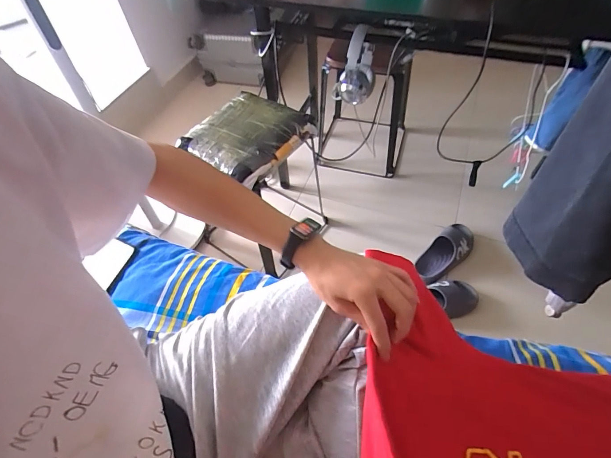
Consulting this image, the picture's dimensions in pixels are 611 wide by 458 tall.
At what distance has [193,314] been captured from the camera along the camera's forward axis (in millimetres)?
565

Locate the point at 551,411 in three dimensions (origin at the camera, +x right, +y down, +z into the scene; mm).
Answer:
(322, 239, 451)

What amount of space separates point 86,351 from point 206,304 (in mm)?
301

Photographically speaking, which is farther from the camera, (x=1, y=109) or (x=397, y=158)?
(x=397, y=158)

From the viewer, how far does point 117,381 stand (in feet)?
0.939

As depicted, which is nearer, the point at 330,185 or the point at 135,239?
the point at 135,239

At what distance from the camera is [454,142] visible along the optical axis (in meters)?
1.506

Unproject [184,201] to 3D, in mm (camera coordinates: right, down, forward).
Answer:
(-146, -34, 416)

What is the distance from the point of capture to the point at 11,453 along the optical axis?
240 millimetres

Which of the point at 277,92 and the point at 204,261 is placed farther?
the point at 277,92

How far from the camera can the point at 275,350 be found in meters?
0.433

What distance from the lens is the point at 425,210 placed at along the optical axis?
1.277 meters

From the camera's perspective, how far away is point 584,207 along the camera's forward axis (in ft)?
0.669

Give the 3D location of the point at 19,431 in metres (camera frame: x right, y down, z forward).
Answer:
(-0.203, 0.144, 0.243)

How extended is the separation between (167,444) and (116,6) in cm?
172.1

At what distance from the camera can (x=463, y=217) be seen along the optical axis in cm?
129.2

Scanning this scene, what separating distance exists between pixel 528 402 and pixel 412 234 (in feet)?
2.609

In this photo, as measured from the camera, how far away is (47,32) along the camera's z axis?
2.393 feet

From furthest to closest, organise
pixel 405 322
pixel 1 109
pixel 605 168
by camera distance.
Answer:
pixel 405 322 > pixel 1 109 > pixel 605 168

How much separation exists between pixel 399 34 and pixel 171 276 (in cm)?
77.0

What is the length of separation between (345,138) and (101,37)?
3.743ft

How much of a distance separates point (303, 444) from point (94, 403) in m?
0.248

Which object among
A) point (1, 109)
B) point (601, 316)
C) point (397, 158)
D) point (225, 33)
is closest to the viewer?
point (1, 109)
